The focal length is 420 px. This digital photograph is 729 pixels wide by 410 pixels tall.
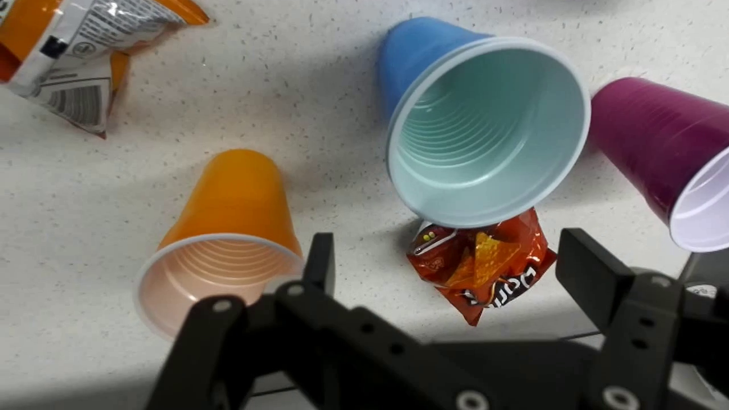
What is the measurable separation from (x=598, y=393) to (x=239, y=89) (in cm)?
26.0

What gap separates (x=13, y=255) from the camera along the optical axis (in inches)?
12.70

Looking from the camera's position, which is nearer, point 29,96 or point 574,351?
point 574,351

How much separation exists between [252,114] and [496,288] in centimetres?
23.9

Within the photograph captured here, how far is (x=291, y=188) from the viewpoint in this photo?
12.73 inches

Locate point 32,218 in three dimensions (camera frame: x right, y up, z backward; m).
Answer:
(-0.245, -0.010, -0.307)

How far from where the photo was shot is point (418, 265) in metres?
0.337

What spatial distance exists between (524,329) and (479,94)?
0.344 metres

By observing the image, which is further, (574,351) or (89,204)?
(89,204)

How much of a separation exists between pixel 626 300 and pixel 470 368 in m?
0.044

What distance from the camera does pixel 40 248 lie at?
32.2cm

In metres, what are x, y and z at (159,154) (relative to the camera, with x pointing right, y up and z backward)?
(-0.145, 0.035, -0.291)

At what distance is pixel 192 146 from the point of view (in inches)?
11.44

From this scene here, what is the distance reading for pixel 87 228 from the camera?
0.318 m

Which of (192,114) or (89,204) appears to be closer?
(192,114)

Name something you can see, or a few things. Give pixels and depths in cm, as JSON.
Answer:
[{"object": "pale-lined green cup", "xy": [490, 136], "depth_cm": 22.7}, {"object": "red chip bag", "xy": [484, 262], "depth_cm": 32.3}]

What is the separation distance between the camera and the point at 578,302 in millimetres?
146

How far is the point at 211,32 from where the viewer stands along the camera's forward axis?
25.0 cm
